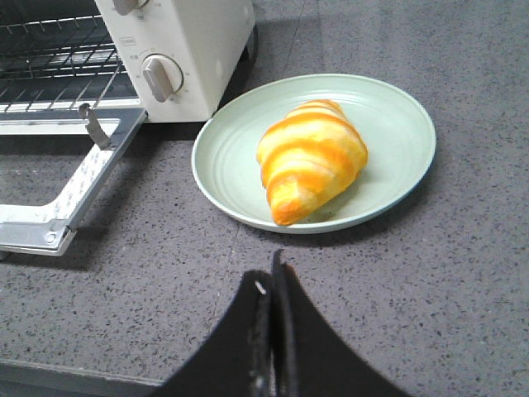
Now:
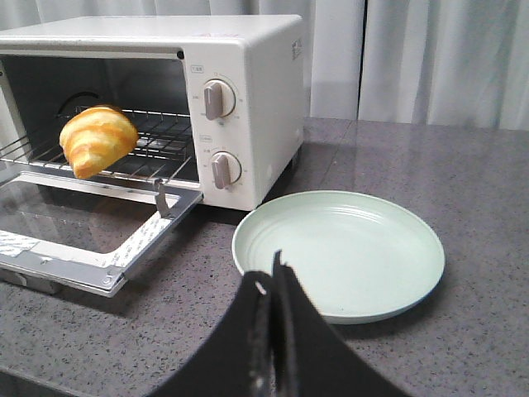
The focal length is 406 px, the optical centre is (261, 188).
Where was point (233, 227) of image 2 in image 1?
[191, 142]
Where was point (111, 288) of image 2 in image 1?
[57, 246]
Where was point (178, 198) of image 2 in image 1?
[117, 121]
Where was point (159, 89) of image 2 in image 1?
out of view
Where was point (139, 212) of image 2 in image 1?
[80, 145]
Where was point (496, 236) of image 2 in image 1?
[488, 94]
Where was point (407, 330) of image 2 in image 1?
[401, 224]
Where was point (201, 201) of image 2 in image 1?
[146, 120]
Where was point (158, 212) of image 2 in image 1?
[96, 144]
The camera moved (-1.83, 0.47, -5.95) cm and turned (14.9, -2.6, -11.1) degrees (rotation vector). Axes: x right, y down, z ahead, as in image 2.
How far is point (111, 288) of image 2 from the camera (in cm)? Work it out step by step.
Match in image 1: (57, 246)
Lens distortion: small
Corrected for the turn = (57, 246) rotated by (-14.9, 2.6, 11.1) degrees = (50, 315)
Disparity in x = 50 - 111 = -61 px
Pixels from centre = 50 - 261 = -211 px
Depth = (focal length · move right - pixels from centre · move ahead) / disparity = (406 · (-1.83) - (-211) · (-5.95)) / (-61) = (-742.98 - 1255.45) / (-61) = -1998.43 / (-61) = 32.8 cm
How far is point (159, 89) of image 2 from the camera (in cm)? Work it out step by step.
Match in image 1: out of view, so can't triangulate
Estimated depth ≈ 66.0 cm
